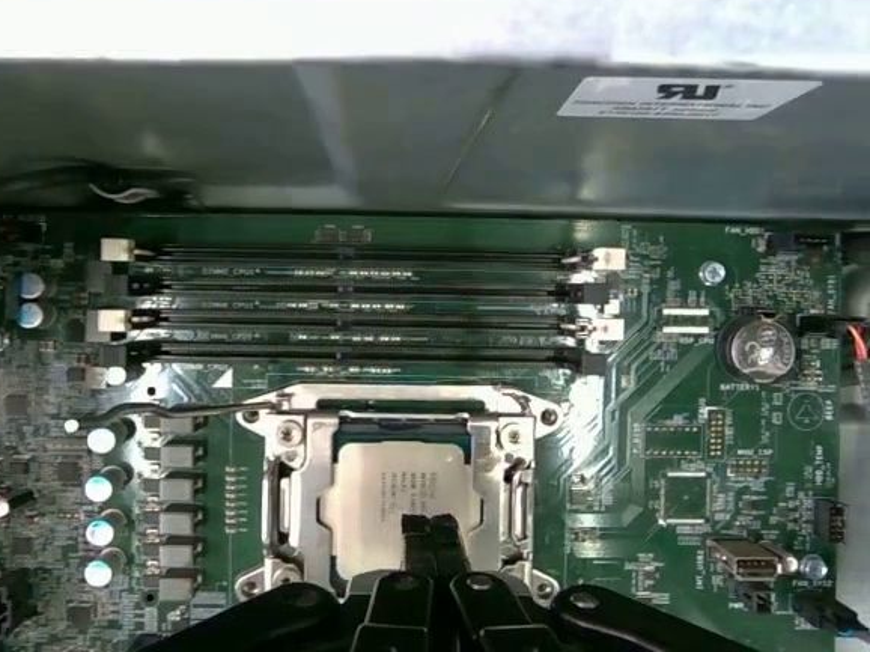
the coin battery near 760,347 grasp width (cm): 2.4
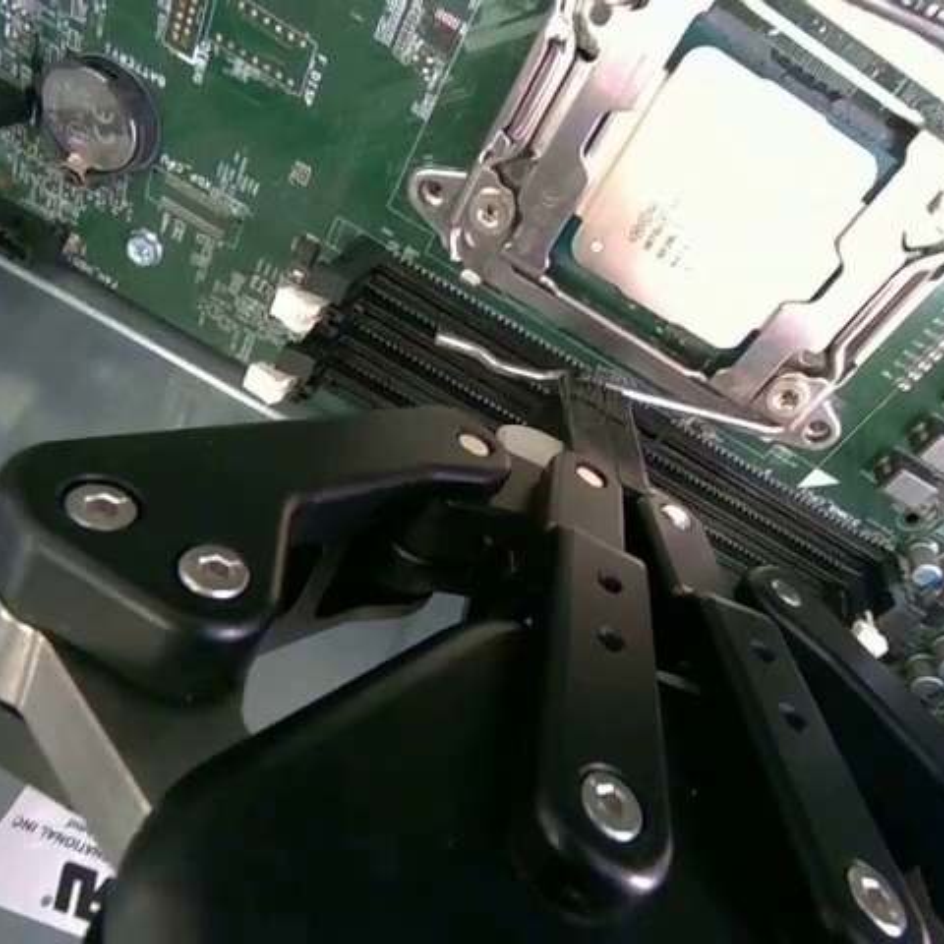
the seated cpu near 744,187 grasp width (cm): 4.4
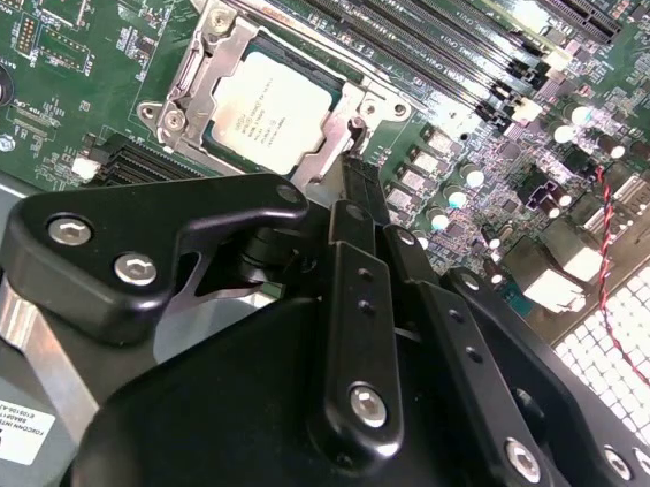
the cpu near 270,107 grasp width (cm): 4.8
